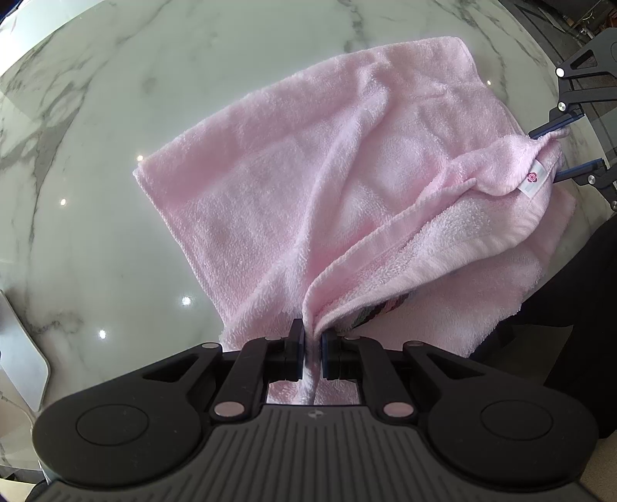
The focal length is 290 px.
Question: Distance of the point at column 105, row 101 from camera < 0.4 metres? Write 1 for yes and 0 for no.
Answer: 1

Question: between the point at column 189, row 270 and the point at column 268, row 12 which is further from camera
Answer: The point at column 268, row 12

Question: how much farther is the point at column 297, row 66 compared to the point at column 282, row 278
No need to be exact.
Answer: Approx. 0.04 metres

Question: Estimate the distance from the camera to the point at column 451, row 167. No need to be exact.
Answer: Approx. 0.19 metres

